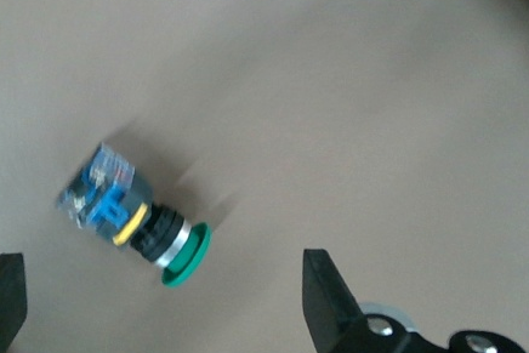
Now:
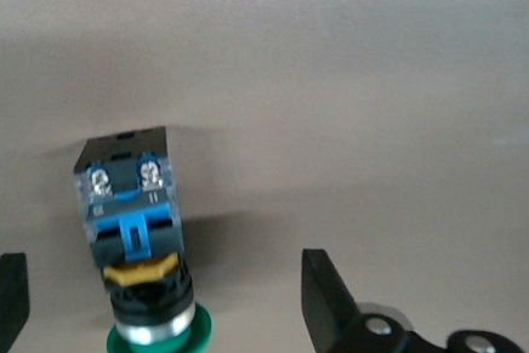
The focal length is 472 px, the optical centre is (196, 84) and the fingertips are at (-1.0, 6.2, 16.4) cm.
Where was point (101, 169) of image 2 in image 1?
[70, 193]
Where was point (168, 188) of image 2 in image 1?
[110, 175]
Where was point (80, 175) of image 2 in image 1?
[62, 205]
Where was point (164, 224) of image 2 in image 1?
[124, 193]
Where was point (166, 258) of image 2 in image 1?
[138, 211]
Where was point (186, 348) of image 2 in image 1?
[196, 250]
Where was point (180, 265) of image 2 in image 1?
[148, 209]
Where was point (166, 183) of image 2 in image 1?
[108, 173]
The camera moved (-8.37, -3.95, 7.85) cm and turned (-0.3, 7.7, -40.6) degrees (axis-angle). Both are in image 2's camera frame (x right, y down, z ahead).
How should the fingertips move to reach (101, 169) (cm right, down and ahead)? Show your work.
Same point in image 1: (70, 193)
Lens distortion: small
Without the rotation = (70, 193) rotated by (0.3, -7.7, 40.6) degrees = (-39, 60)
Shift in x = -39 - 101 = -140 px
Pixels from centre = -39 - 196 = -235 px
Depth = (focal length * move right - pixels from centre * move ahead) / shift = (472 * (-8.37) - (-235) * 7.85) / (-140) = (-3950.64 - (-1844.75)) / (-140) = -2105.89 / (-140) = 15.0 cm
Right of the camera = (x - centre x) * depth / focal length = (101 - 196) * 15.0 / 472 = -3.0 cm
Down from the camera = (y - centre y) * depth / focal length = (169 - 84) * 15.0 / 472 = 2.7 cm
From the fingertips = (right, down, depth) - fingertips = (-3.0, 2.7, 15.0) - (-1.0, 6.2, 16.4) = (-2.0, -3.5, -1.4) cm
Is that point where the fingertips would close? no
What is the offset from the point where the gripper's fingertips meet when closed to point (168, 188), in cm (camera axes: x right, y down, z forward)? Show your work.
Same point in image 1: (110, 175)
Lens distortion: small
Without the rotation = (110, 175) rotated by (0.3, -7.7, 40.6) degrees = (8, 73)
Shift in x = 8 - 168 = -160 px
Pixels from centre = 8 - 196 = -188 px
Depth = (focal length * move right - pixels from centre * move ahead) / shift = (472 * (-8.37) - (-188) * 7.85) / (-160) = (-3950.64 - (-1475.8)) / (-160) = -2474.84 / (-160) = 15.5 cm
Right of the camera = (x - centre x) * depth / focal length = (168 - 196) * 15.5 / 472 = -0.9 cm
Down from the camera = (y - centre y) * depth / focal length = (188 - 84) * 15.5 / 472 = 3.4 cm
From the fingertips = (right, down, depth) - fingertips = (-0.9, 3.4, 15.5) - (-1.0, 6.2, 16.4) = (0.1, -2.8, -0.9) cm
Is that point where the fingertips would close? no
